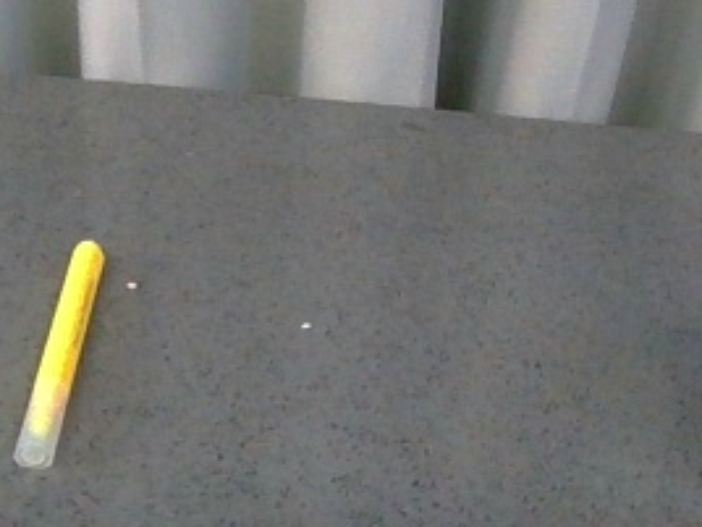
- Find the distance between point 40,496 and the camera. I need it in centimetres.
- 39.5 cm.
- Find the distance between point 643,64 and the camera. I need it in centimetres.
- 69.2 cm.
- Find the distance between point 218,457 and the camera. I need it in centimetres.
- 42.2 cm.
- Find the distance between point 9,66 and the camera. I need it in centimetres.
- 69.0 cm.
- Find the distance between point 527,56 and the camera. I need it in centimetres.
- 65.5 cm.
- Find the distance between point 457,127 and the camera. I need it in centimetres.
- 66.6 cm.
